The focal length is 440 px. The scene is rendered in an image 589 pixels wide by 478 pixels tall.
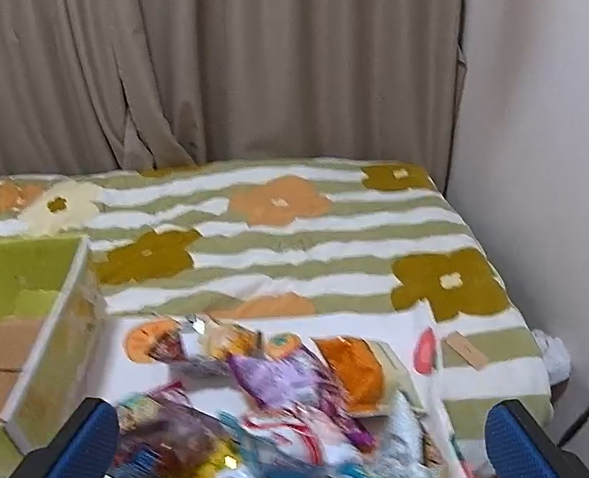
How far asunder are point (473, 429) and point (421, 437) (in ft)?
1.31

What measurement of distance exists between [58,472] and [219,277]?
0.88m

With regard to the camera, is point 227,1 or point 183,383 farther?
point 227,1

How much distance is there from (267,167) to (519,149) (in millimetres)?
770

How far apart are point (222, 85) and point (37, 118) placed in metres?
0.75

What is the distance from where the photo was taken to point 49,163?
155.8 cm

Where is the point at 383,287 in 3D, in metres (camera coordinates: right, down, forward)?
(0.188, 0.102, 0.909)

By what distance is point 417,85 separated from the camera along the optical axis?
1.43 meters

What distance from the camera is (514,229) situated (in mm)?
1096

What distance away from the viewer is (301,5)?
51.04 inches

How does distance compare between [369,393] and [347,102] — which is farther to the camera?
[347,102]

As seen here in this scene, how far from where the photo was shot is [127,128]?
1455 millimetres

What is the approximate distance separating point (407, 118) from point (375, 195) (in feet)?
1.38

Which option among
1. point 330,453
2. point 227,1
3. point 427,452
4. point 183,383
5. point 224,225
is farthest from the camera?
point 227,1

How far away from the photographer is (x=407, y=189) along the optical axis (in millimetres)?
1306

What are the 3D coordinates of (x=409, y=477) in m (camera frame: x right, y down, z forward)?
(0.087, 0.179, 0.287)

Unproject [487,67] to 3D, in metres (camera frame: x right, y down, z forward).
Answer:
(0.580, -0.533, 1.172)

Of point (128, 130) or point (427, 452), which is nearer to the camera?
point (427, 452)

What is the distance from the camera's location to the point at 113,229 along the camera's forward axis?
1157 mm

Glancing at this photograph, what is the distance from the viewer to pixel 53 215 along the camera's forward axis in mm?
1181

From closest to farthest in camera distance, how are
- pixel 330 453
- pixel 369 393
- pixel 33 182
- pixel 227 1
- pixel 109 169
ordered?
1. pixel 330 453
2. pixel 369 393
3. pixel 227 1
4. pixel 33 182
5. pixel 109 169

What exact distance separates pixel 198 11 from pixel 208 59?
0.584ft

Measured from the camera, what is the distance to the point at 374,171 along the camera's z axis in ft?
4.64
